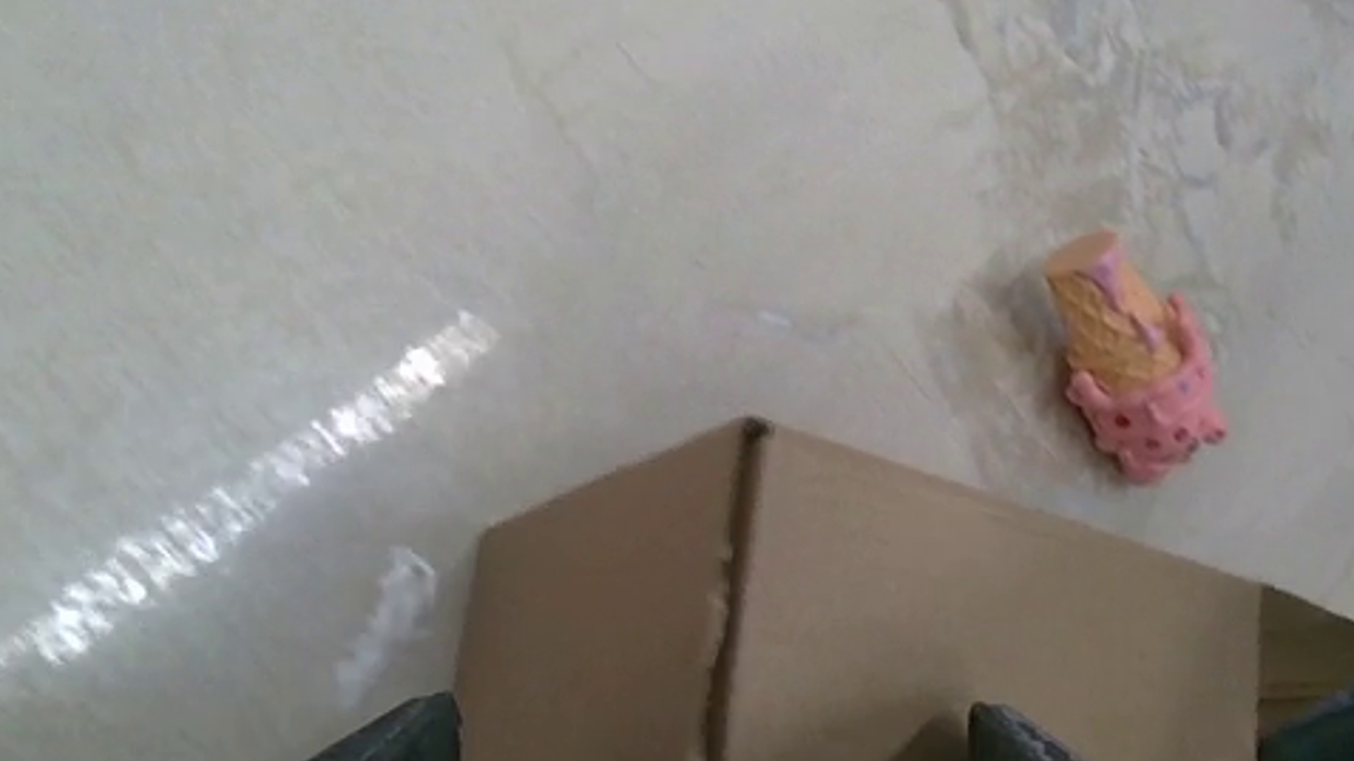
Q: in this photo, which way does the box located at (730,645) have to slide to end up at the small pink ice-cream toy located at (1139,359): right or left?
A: right
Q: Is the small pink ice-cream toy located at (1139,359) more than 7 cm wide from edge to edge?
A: no
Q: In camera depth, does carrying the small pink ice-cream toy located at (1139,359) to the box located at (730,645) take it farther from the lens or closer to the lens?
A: closer
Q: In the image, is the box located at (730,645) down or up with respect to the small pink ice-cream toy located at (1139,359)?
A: down
